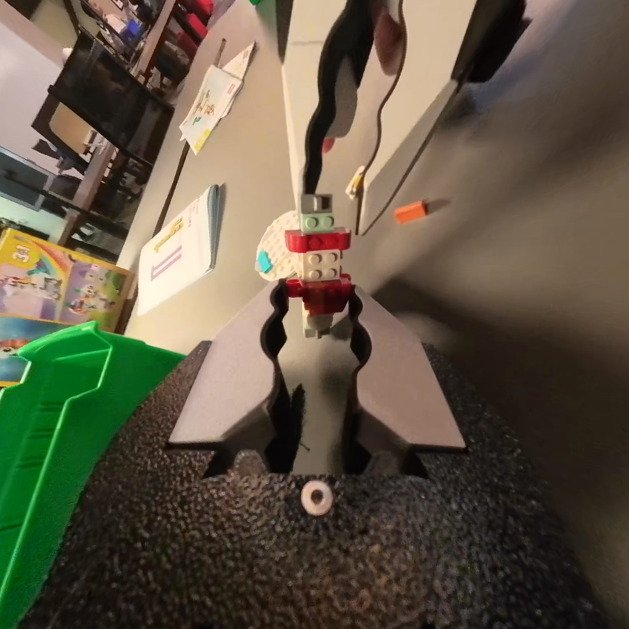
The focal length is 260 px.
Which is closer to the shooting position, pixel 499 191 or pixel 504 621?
pixel 504 621

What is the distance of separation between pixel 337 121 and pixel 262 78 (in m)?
0.311

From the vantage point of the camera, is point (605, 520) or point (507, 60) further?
point (507, 60)

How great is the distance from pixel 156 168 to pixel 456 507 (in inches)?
28.14

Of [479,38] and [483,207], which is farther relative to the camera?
[483,207]

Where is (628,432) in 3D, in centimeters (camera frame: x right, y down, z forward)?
(10.3, 3.9, 8.7)

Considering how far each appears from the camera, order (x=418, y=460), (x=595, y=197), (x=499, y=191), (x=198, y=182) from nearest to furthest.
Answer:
1. (x=418, y=460)
2. (x=595, y=197)
3. (x=499, y=191)
4. (x=198, y=182)

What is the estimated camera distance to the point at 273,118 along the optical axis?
12.03 inches

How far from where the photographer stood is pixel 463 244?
136 millimetres

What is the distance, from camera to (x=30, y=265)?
13.50 inches

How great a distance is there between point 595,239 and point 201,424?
0.157 m

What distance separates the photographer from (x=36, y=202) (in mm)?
1529

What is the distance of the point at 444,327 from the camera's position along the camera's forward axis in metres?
0.130

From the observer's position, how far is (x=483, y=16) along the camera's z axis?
0.086 metres

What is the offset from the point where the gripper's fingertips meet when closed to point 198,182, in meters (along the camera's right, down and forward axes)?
(-0.171, -0.179, 0.237)

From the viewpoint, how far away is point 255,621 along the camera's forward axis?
0.037m

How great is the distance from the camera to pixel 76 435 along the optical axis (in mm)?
114

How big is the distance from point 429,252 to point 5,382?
487mm

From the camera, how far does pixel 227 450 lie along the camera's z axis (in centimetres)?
6.3

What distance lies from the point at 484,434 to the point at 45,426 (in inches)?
13.91

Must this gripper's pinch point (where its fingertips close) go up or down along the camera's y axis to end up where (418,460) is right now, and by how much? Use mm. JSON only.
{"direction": "down", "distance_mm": 49}

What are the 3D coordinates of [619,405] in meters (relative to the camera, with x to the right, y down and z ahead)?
(0.103, 0.031, 0.089)

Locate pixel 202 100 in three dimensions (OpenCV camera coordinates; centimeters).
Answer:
(-20.3, -38.9, 48.0)

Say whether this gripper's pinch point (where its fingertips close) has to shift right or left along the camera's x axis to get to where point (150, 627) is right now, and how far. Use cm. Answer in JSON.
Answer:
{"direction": "left", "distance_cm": 2.3}

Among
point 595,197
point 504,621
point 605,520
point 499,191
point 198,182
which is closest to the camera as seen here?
point 504,621

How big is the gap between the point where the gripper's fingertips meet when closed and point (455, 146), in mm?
117

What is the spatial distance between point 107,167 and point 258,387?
248.5 centimetres
